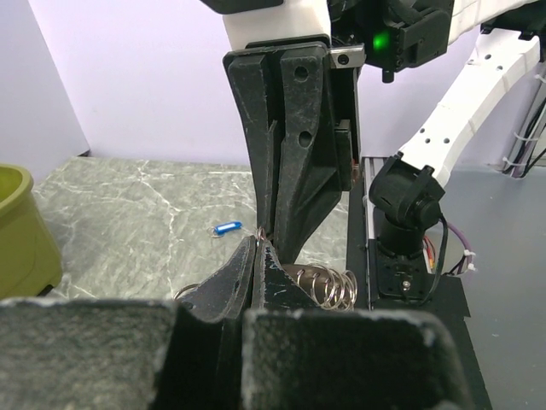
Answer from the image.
Give me the depth of the surface at (217, 290). Measure in centimeters. Answer in a sentence.
Answer: The surface at (217, 290) appears at a camera distance of 8.9 cm.
In the actual world, the surface at (217, 290) is how far from the surface at (88, 266)? Measure in centimeters. Answer in a sentence.
Answer: The segment joining the surface at (217, 290) and the surface at (88, 266) has a length of 53.6 cm.
For my depth test, please say which of the surface at (88, 266) and the surface at (419, 126) is the farther object. Answer in a sentence.
Answer: Of the surface at (88, 266) and the surface at (419, 126), the more distant from the viewpoint is the surface at (419, 126).
I need the actual distance from the surface at (88, 223) to the surface at (419, 126), not the on-screen one. Measure in centimeters. Answer in a sentence.
Answer: Taking depth into account, the surface at (88, 223) and the surface at (419, 126) are 69.0 cm apart.
quick q: the surface at (88, 223) under 100 cm from the cam?
Answer: yes
distance from the surface at (51, 177) to the surface at (177, 293)? Measure in centimeters. Answer in a sentence.
Answer: The actual distance between the surface at (51, 177) and the surface at (177, 293) is close to 51.9 cm.
